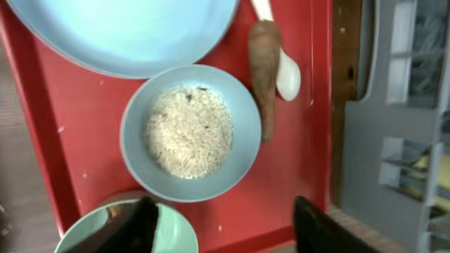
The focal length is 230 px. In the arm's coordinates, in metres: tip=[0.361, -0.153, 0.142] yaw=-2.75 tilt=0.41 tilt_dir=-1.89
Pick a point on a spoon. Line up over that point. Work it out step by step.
Spoon: at (290, 76)
Going straight down, the gripper lands at: (187, 141)
Gap right in the image ~ 0.114 m
Gap up in the image ~ 0.066 m
Image right, in the arm's axes = (cos(yaw), sin(yaw)) = (cos(-2.75), sin(-2.75)) = (-0.924, -0.382)
Image up, in the arm's axes = (-sin(yaw), cos(yaw)) = (0.382, -0.924)
Move = gap right * image right + gap up * image up = 0.114 * (-0.924, -0.382) + 0.066 * (0.382, -0.924) = (-0.080, -0.105) m
Target = tip + move = (0.361, -0.153) + (-0.080, -0.105) = (0.281, -0.258) m
Length of the move = sqrt((-0.080)**2 + (-0.105)**2) = 0.132 m
Lined up before moving (within 0.02 m)? 0.132 >= 0.02, so no
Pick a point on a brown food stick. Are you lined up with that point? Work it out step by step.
Brown food stick: at (264, 35)
Going straight down, the gripper lands at: (187, 141)
Gap right in the image ~ 0.070 m
Gap up in the image ~ 0.100 m
Image right, in the arm's axes = (cos(yaw), sin(yaw)) = (cos(-2.75), sin(-2.75)) = (-0.924, -0.382)
Image up, in the arm's axes = (-sin(yaw), cos(yaw)) = (0.382, -0.924)
Move = gap right * image right + gap up * image up = 0.070 * (-0.924, -0.382) + 0.100 * (0.382, -0.924) = (-0.026, -0.119) m
Target = tip + move = (0.361, -0.153) + (-0.026, -0.119) = (0.335, -0.272) m
Length of the move = sqrt((-0.026)**2 + (-0.119)**2) = 0.122 m
Lined up (within 0.02 m)? 0.122 >= 0.02, so no
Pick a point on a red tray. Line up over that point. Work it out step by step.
Red tray: at (74, 99)
Going straight down, the gripper lands at: (187, 141)
Gap right in the image ~ -0.098 m
Gap up in the image ~ 0.040 m
Image right, in the arm's axes = (cos(yaw), sin(yaw)) = (cos(-2.75), sin(-2.75)) = (-0.924, -0.382)
Image up, in the arm's axes = (-sin(yaw), cos(yaw)) = (0.382, -0.924)
Move = gap right * image right + gap up * image up = -0.098 * (-0.924, -0.382) + 0.040 * (0.382, -0.924) = (0.106, 0.000) m
Target = tip + move = (0.361, -0.153) + (0.106, 0.000) = (0.467, -0.153) m
Length of the move = sqrt(0.106**2 + 0.000**2) = 0.106 m
Lined up before moving (within 0.02 m)? 0.106 >= 0.02, so no
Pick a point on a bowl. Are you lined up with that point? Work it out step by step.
Bowl: at (176, 189)
Going straight down, the gripper lands at: (187, 141)
Gap right in the image ~ -0.012 m
Gap up in the image ~ -0.040 m
Image right, in the arm's axes = (cos(yaw), sin(yaw)) = (cos(-2.75), sin(-2.75)) = (-0.924, -0.382)
Image up, in the arm's axes = (-sin(yaw), cos(yaw)) = (0.382, -0.924)
Move = gap right * image right + gap up * image up = -0.012 * (-0.924, -0.382) + (-0.040) * (0.382, -0.924) = (-0.004, 0.042) m
Target = tip + move = (0.361, -0.153) + (-0.004, 0.042) = (0.357, -0.111) m
Length of the move = sqrt((-0.004)**2 + 0.042**2) = 0.042 m
Lined up (within 0.02 m)? 0.042 >= 0.02, so no
